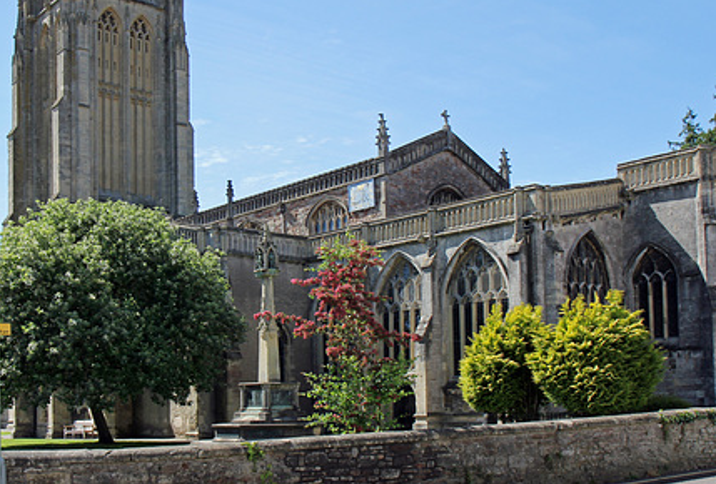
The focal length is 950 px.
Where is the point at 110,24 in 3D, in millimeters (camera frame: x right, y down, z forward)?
(-15752, -13889, 59355)

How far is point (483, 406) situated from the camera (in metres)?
25.2

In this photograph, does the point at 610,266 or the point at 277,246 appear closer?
the point at 610,266

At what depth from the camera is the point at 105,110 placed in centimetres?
5884

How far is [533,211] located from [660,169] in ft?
16.4

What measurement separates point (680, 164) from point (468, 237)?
7.10 metres

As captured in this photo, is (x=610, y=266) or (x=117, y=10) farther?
(x=117, y=10)

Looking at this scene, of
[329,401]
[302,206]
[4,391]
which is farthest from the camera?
[302,206]

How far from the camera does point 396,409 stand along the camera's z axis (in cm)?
3353

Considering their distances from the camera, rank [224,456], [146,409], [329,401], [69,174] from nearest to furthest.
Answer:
[224,456]
[329,401]
[146,409]
[69,174]

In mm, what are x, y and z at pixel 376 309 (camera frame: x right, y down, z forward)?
(670, 2492, 35186)

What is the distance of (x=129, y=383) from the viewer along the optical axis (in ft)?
94.8

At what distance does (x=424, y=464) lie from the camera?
565 inches

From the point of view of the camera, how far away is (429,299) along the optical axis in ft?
105

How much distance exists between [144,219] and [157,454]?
20441 millimetres

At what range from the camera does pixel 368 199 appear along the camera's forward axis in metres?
41.2

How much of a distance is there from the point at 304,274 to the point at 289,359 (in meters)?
3.43

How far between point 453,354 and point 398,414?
2982 millimetres

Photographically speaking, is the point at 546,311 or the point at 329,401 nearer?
the point at 329,401

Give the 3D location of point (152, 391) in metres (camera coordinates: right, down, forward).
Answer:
(-6.51, 4.74, 29.97)

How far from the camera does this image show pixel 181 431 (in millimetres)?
34203

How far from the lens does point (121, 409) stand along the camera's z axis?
36.5 m

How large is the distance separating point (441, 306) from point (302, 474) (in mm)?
19331
